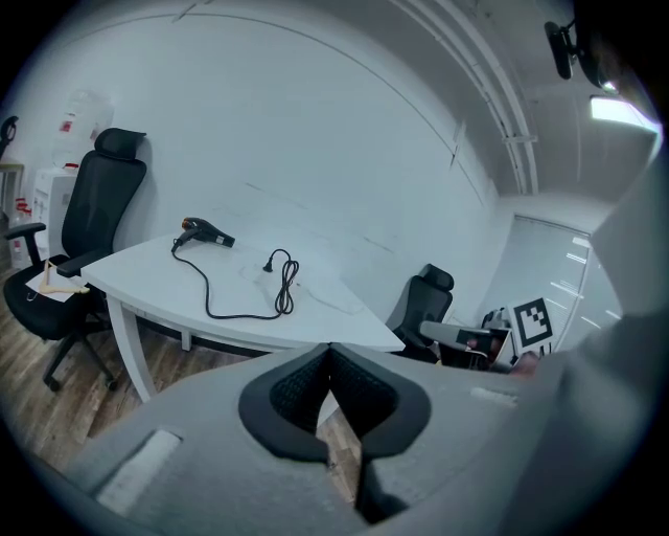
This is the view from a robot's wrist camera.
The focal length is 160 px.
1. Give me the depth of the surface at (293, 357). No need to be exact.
8 centimetres.
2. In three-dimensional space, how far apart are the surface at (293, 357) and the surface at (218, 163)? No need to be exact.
91 centimetres.
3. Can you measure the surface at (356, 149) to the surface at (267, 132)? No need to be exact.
50 centimetres.
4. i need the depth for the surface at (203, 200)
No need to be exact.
61 centimetres.
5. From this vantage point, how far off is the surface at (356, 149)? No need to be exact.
79 centimetres.
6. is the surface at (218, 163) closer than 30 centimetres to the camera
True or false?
False.
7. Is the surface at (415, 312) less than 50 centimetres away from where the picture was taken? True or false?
False.
